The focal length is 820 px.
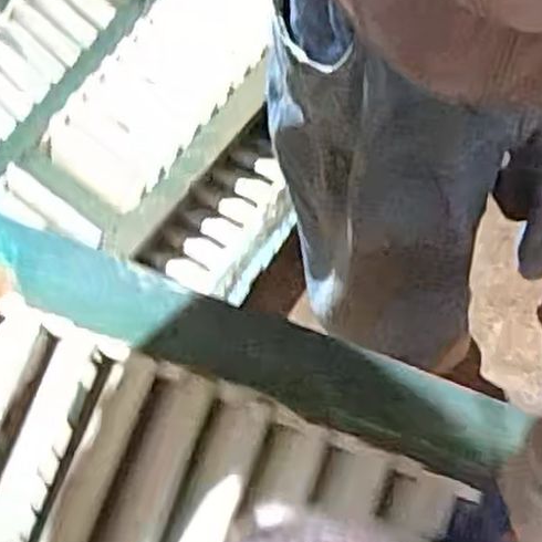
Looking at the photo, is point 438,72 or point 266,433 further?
point 266,433

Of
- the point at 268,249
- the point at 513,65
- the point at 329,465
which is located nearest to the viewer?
the point at 513,65

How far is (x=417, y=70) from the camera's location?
0.446 m

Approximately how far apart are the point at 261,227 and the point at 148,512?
80.3 centimetres

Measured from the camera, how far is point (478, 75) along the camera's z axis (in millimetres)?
430

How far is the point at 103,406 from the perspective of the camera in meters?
0.550

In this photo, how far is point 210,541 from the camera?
1.642 feet

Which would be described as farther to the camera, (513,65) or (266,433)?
(266,433)

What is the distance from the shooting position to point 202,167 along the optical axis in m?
1.270

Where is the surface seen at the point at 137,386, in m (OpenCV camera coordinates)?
(-0.088, 0.078, 0.544)

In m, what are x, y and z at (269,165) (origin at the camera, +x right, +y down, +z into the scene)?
(-0.001, -0.160, 1.305)

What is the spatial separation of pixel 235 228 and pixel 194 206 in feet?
0.240

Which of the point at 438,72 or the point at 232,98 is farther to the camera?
the point at 232,98

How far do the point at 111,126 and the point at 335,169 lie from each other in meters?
0.793

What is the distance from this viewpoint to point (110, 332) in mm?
557

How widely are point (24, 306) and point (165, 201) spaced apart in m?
0.702

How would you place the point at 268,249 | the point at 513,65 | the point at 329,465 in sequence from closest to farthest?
1. the point at 513,65
2. the point at 329,465
3. the point at 268,249

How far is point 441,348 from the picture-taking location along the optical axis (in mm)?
1056

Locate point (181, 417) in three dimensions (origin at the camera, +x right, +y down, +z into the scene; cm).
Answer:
(-5.8, 9.7, 53.3)

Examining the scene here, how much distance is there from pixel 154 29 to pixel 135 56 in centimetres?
5.4

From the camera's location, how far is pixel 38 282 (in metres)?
0.569

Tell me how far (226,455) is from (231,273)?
0.762 meters

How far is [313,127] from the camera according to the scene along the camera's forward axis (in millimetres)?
612
